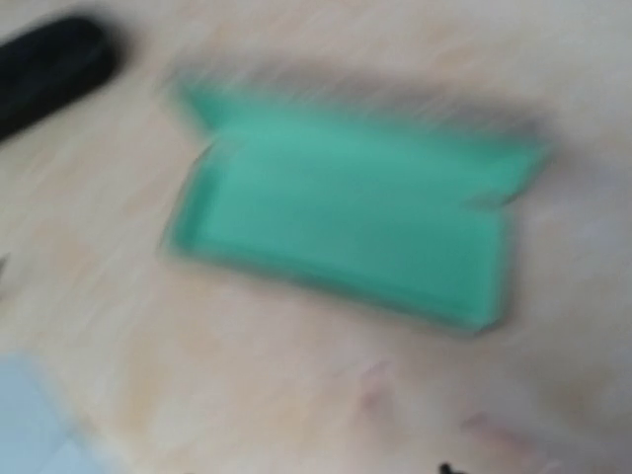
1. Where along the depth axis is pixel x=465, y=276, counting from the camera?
It's 23.9 centimetres away.
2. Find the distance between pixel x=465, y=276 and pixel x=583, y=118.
Straight line: 12.7 centimetres.
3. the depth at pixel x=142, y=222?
About 26.7 centimetres.
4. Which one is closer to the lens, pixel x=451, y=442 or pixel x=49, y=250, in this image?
Pixel x=451, y=442 is closer to the camera.
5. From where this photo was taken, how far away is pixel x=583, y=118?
Somewhere near 27.2 centimetres.
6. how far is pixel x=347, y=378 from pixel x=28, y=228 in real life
~20.1 centimetres
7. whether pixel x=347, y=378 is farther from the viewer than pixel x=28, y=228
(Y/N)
N
